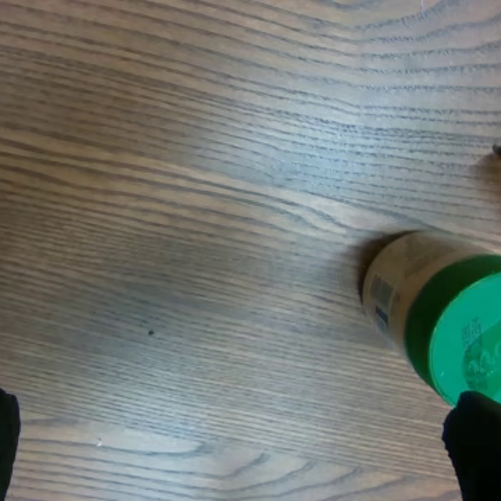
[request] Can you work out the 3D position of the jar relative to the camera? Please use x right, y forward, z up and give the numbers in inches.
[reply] (4.0, 7.0, -1.1)
